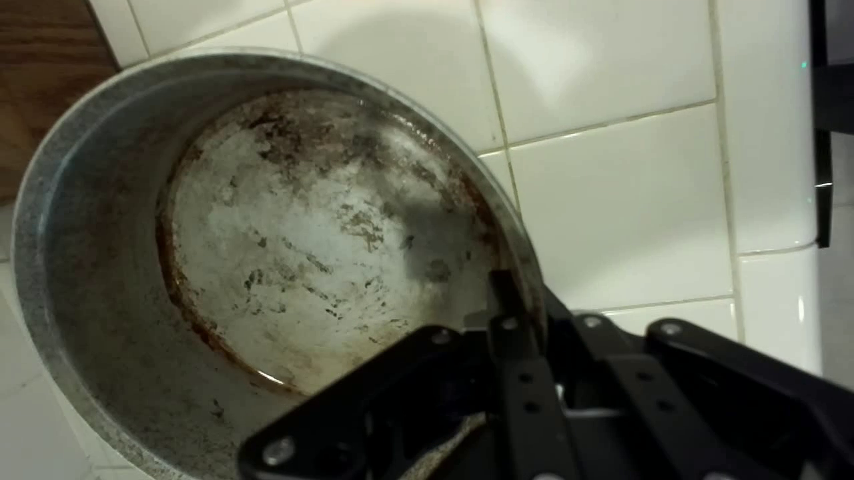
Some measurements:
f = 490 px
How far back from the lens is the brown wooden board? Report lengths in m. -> 0.294
